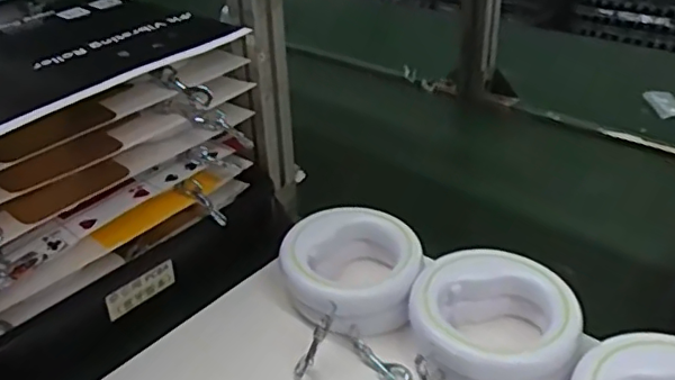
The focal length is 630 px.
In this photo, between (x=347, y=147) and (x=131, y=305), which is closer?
(x=131, y=305)

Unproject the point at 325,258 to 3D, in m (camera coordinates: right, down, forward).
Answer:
(-0.013, 0.069, 0.649)

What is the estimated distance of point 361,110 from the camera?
3.955 feet

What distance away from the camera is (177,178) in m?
0.612

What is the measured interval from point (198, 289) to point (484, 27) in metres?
0.564

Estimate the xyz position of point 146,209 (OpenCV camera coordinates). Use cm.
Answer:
(-18.2, 1.9, 59.1)

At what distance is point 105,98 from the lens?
519 millimetres

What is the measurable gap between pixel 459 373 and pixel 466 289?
0.258 feet

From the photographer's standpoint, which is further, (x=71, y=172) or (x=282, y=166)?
(x=282, y=166)

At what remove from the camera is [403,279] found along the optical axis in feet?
1.903

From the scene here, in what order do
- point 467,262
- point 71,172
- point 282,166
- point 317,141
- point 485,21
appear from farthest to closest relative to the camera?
point 317,141, point 485,21, point 282,166, point 467,262, point 71,172

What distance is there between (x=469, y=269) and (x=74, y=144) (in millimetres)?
358

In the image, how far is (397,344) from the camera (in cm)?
59.4

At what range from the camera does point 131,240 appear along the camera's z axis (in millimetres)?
591

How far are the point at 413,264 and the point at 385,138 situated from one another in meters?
0.672

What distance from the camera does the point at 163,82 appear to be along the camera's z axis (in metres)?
0.554

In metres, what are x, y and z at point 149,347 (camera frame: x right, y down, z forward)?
(-0.179, 0.150, 0.594)

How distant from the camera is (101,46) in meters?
0.576

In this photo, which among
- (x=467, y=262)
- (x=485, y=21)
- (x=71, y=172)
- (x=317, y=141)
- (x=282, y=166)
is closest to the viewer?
(x=71, y=172)

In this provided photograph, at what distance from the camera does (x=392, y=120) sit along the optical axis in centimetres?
122.4

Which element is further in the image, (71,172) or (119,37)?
(119,37)

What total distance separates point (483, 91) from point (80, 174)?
67.2 centimetres

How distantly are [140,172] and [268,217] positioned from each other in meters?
0.173
